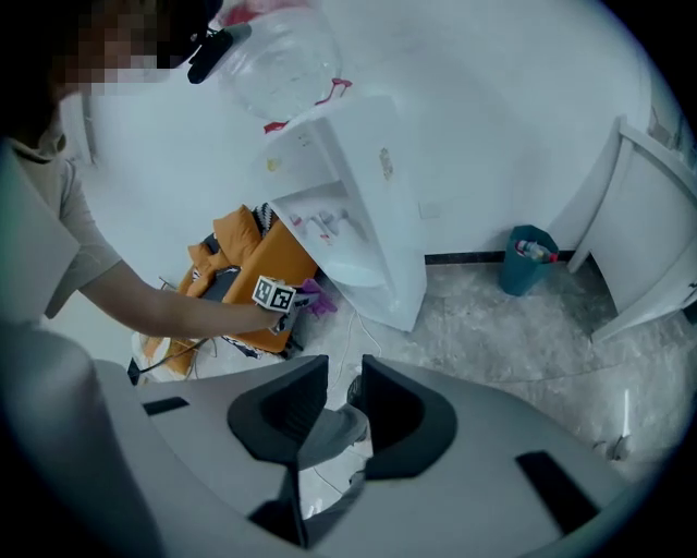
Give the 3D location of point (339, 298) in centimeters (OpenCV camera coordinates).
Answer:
(-8.0, 13.0, 104.9)

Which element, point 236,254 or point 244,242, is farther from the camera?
point 236,254

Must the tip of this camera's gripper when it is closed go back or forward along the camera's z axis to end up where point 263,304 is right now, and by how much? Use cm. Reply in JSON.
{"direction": "forward", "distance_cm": 25.4}

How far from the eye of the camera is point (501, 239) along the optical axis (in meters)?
0.643

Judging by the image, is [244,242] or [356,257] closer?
[356,257]

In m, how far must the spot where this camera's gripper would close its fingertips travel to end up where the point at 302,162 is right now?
0.292

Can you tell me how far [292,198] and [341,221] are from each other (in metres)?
0.130

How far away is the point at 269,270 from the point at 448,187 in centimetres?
86.9

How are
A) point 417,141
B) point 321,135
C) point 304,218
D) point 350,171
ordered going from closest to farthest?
point 321,135 → point 350,171 → point 304,218 → point 417,141

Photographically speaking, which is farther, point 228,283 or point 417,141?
point 228,283

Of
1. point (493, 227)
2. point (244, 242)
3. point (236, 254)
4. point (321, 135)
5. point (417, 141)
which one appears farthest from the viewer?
point (236, 254)

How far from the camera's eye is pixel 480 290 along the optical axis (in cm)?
72.4

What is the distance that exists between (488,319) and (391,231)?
67.7 cm

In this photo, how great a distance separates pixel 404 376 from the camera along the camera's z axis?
7.7 cm

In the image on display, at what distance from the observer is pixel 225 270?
1.137 metres

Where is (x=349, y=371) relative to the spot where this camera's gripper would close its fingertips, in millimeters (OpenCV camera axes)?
(-7, 422, 668)

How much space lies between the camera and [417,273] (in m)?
0.633

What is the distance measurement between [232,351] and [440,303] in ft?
5.309

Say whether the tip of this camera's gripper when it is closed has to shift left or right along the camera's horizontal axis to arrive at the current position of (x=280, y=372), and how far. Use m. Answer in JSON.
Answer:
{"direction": "left", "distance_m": 0.032}

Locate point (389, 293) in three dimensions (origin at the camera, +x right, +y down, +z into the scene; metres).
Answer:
(0.119, 0.050, 0.512)

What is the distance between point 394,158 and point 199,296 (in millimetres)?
1686

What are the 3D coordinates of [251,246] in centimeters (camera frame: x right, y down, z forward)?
(-54.1, -16.7, 79.8)

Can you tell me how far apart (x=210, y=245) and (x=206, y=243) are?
3.27 inches

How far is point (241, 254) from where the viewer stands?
86.0 cm

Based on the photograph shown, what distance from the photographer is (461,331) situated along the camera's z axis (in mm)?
662

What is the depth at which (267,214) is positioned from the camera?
2.670 ft

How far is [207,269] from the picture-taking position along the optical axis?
122.2 centimetres
